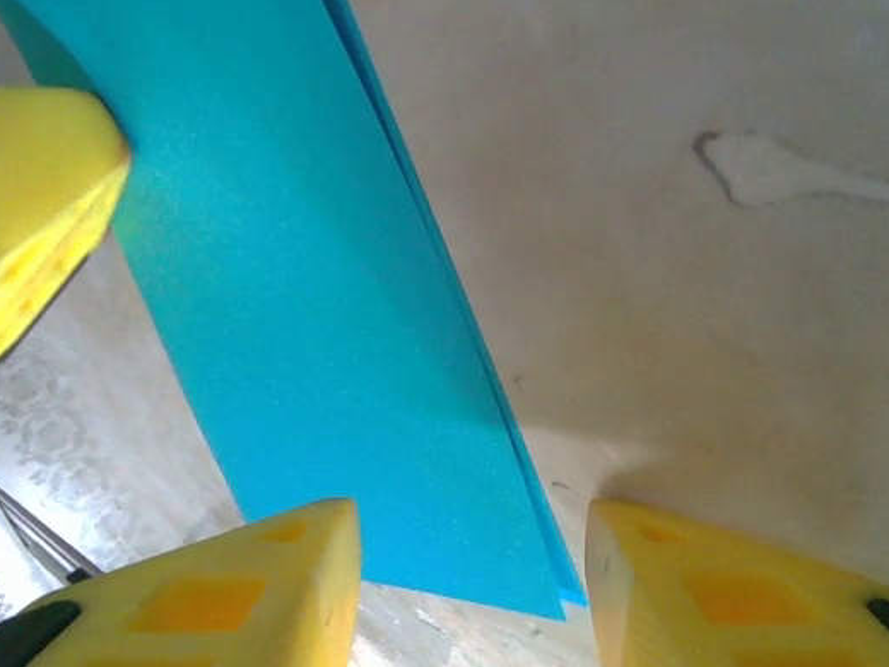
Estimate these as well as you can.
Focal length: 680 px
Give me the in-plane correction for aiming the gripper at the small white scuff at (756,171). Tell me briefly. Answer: 2.5 centimetres to the right and 5.5 centimetres up should do it.
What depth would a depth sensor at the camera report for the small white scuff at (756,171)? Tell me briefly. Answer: The small white scuff at (756,171) sits about 5.9 centimetres away.
